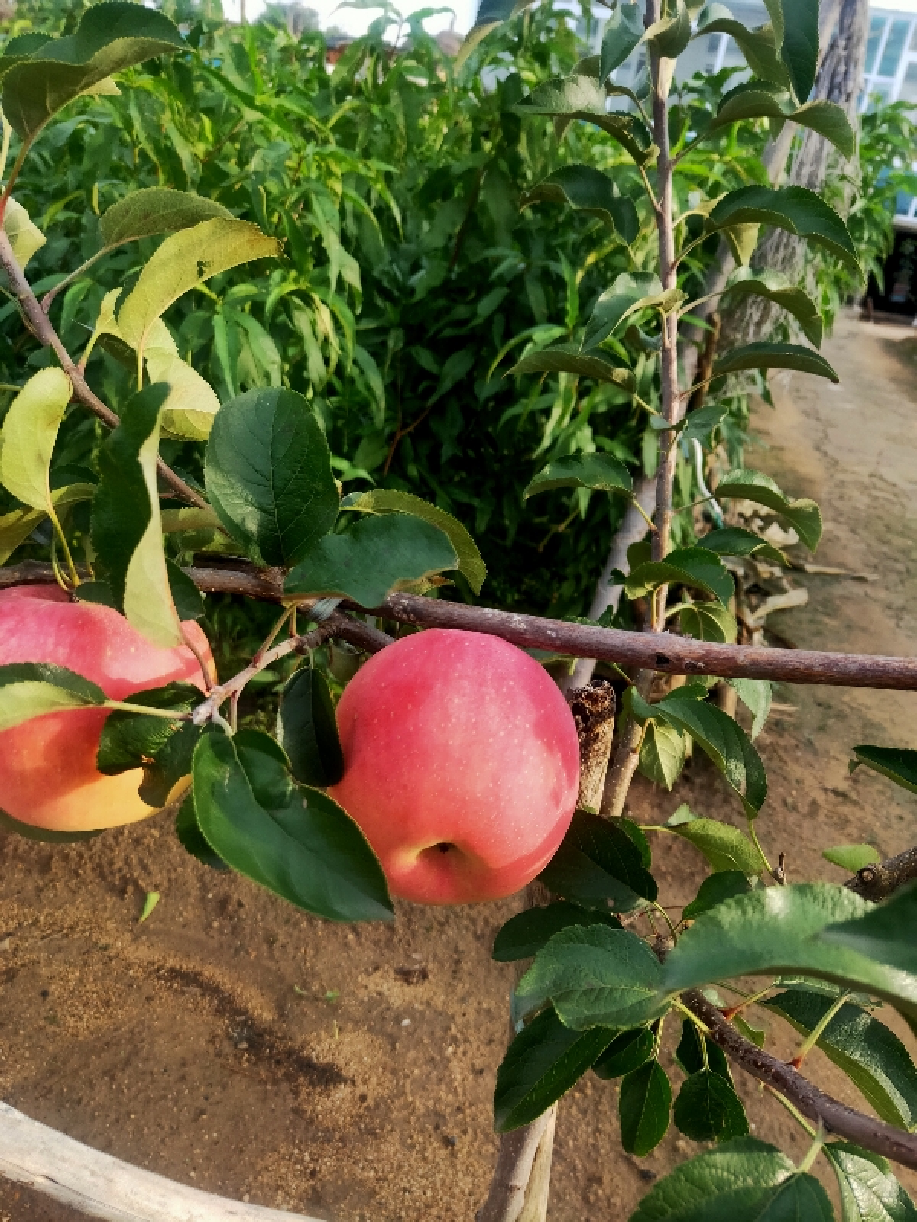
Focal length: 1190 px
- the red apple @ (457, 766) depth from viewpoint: 394 mm
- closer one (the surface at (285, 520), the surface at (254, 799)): The surface at (254, 799)
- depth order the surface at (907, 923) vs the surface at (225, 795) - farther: The surface at (225, 795)
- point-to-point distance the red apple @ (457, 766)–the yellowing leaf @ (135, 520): 137 mm
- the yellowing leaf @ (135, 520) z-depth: 319 mm
